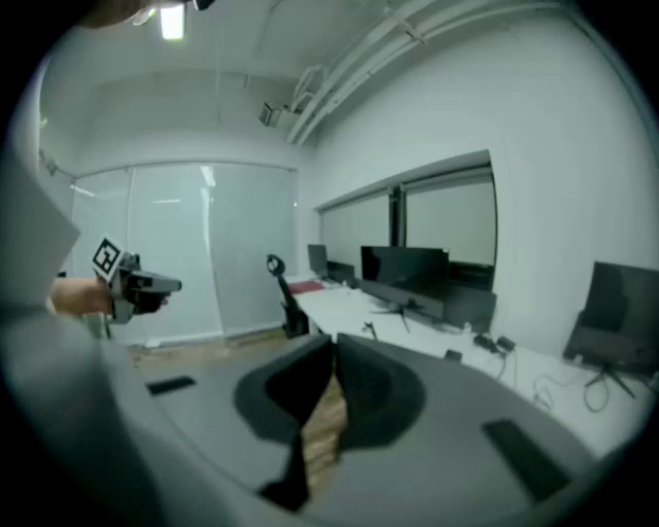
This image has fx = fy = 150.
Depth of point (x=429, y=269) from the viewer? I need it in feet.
2.3 ft
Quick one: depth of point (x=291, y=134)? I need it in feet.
6.0 ft
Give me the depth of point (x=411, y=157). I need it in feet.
3.1 ft
